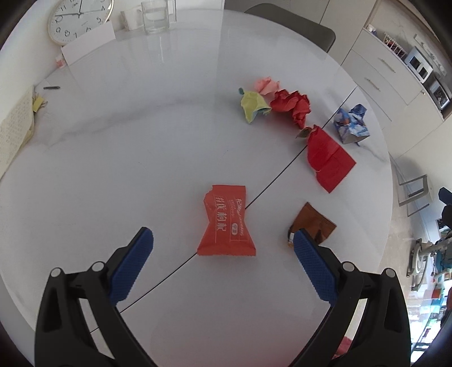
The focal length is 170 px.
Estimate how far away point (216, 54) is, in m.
0.303
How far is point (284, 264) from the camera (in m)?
0.173
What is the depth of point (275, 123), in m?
0.241
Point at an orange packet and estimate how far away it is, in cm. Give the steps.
Pixel: (226, 236)
Opposite edges: (226, 254), (227, 185)
Size in the image = √((227 - 226)² + (254 - 185)²) = 69 px
Real size ≈ 6.9 cm
Depth = focal length × real size / size in the image = 170 × 6.9 / 69 = 17.0 cm
